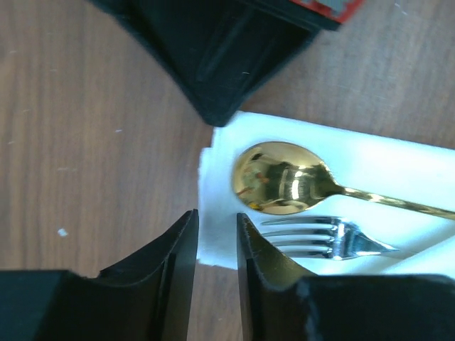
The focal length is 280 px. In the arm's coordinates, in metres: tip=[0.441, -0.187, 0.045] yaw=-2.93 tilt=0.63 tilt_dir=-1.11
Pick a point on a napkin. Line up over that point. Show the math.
Napkin: at (395, 168)
Spot straight below the gripper: (220, 211)
Gap right in the image ≈ 0.090 m
Gap up in the image ≈ 0.029 m
Image right, in the arm's axes = (cos(yaw), sin(yaw)) = (cos(-2.93), sin(-2.93)) = (-0.978, -0.210)
Image up, in the arm's axes = (-sin(yaw), cos(yaw)) = (0.210, -0.978)
Move = gap right × image right + gap up × image up = 0.090 × (-0.978, -0.210) + 0.029 × (0.210, -0.978) = (-0.082, -0.047) m
Goal = tip + move = (0.441, -0.187) + (-0.082, -0.047) = (0.359, -0.234) m
Distance to move = √((-0.082)² + (-0.047)²) = 0.095 m
Lined up already (within 0.02 m)? 0.095 ≥ 0.02, so no
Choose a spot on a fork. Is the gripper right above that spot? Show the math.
Fork: at (337, 239)
Spot straight below the gripper: (220, 211)
Gap right in the image ≈ 0.065 m
Gap up in the image ≈ -0.013 m
Image right, in the arm's axes = (cos(yaw), sin(yaw)) = (cos(-2.93), sin(-2.93)) = (-0.978, -0.210)
Image up, in the arm's axes = (-sin(yaw), cos(yaw)) = (0.210, -0.978)
Move = gap right × image right + gap up × image up = 0.065 × (-0.978, -0.210) + (-0.013) × (0.210, -0.978) = (-0.066, -0.001) m
Goal = tip + move = (0.441, -0.187) + (-0.066, -0.001) = (0.375, -0.188) m
Distance to move = √((-0.066)² + (-0.001)²) = 0.066 m
Lined up (within 0.02 m)? 0.066 ≥ 0.02, so no
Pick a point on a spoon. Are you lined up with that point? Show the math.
Spoon: at (280, 179)
Spot straight below the gripper: (220, 211)
Gap right in the image ≈ 0.032 m
Gap up in the image ≈ 0.023 m
Image right, in the arm's axes = (cos(yaw), sin(yaw)) = (cos(-2.93), sin(-2.93)) = (-0.978, -0.210)
Image up, in the arm's axes = (-sin(yaw), cos(yaw)) = (0.210, -0.978)
Move = gap right × image right + gap up × image up = 0.032 × (-0.978, -0.210) + 0.023 × (0.210, -0.978) = (-0.026, -0.029) m
Goal = tip + move = (0.441, -0.187) + (-0.026, -0.029) = (0.415, -0.216) m
Distance to move = √((-0.026)² + (-0.029)²) = 0.039 m
Lined up (within 0.02 m)? 0.039 ≥ 0.02, so no
